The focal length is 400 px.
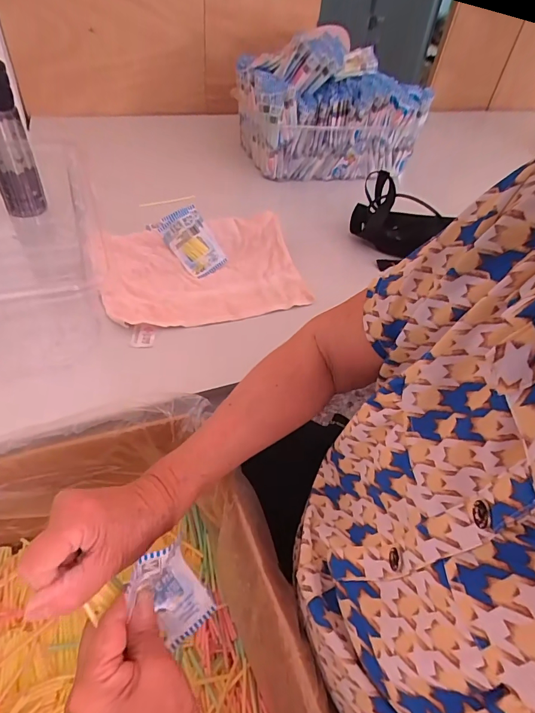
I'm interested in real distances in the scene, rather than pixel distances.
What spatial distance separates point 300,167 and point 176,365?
0.66m

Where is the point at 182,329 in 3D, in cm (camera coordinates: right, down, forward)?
(-11.7, -3.8, 55.1)

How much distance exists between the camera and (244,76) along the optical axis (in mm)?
928

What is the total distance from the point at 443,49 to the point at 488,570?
176.4cm

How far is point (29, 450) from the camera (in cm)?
37.3

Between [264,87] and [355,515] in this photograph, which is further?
[264,87]

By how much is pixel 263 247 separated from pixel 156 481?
0.47 m

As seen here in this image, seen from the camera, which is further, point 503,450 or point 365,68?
point 365,68

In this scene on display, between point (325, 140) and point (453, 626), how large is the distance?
926 mm

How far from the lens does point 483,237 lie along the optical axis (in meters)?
0.24

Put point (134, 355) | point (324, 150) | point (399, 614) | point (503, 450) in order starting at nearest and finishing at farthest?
point (503, 450) → point (399, 614) → point (134, 355) → point (324, 150)

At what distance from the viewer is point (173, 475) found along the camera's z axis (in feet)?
1.09

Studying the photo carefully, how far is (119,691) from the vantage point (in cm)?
24.4

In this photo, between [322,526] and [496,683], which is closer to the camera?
[496,683]

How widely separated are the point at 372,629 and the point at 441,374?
0.558 ft

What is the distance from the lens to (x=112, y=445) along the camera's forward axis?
414 mm

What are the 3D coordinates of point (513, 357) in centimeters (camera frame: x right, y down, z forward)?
(11.3, 0.1, 18.3)

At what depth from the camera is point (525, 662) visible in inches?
7.17

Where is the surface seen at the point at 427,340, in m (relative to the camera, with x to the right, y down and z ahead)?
(0.113, -0.011, 0.282)

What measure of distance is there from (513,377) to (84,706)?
304 millimetres

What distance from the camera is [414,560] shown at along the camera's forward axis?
256 mm

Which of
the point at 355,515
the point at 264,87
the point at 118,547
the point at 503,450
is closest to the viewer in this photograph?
the point at 503,450

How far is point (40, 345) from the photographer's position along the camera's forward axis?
49.1 centimetres
